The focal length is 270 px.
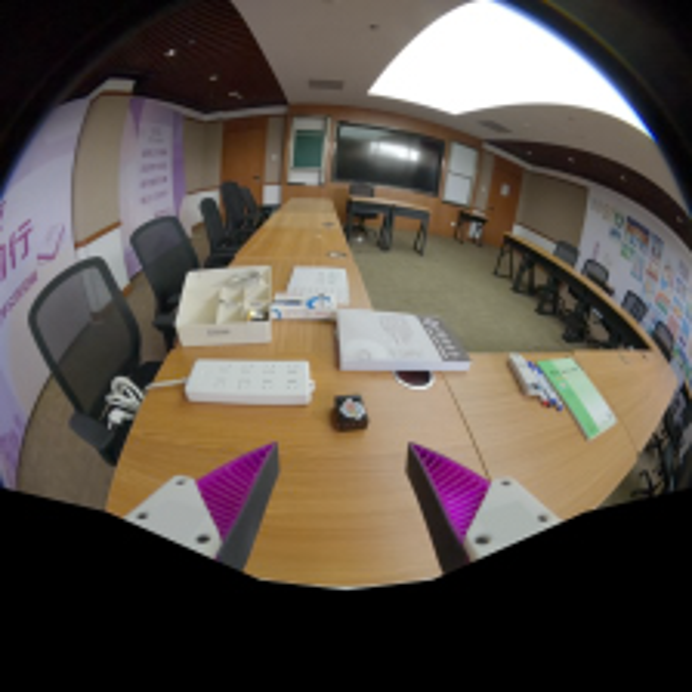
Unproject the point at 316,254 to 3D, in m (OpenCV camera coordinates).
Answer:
(-0.123, -0.371, 1.068)

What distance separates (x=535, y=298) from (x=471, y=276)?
1140 mm

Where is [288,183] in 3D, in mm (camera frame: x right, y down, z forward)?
(-1146, -3202, 4600)

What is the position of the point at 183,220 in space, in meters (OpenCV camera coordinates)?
(-2.783, -2.122, 3.632)

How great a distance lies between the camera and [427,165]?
4.601m

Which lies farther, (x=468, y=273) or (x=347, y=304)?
(x=468, y=273)

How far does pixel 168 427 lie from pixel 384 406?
0.370 m

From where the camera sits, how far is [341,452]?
1.225ft

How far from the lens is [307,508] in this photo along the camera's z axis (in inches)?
11.67

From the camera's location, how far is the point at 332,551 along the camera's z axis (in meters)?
0.251

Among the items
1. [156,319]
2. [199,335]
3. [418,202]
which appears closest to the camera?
[199,335]

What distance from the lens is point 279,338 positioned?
0.586 m

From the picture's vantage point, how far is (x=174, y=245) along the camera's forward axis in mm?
1149

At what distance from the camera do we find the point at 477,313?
251.8cm

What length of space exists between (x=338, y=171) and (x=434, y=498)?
18.642 ft

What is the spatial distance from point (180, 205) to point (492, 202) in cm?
668.9

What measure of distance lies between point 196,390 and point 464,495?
423 mm

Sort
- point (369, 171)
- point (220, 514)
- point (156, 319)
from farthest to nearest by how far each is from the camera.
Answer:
1. point (369, 171)
2. point (156, 319)
3. point (220, 514)

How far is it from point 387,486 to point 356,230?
4.679 m

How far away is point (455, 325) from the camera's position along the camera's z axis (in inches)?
88.92

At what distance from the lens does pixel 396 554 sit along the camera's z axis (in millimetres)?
250

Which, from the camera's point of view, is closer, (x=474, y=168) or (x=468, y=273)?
(x=468, y=273)

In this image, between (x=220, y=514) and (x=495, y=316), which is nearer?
(x=220, y=514)
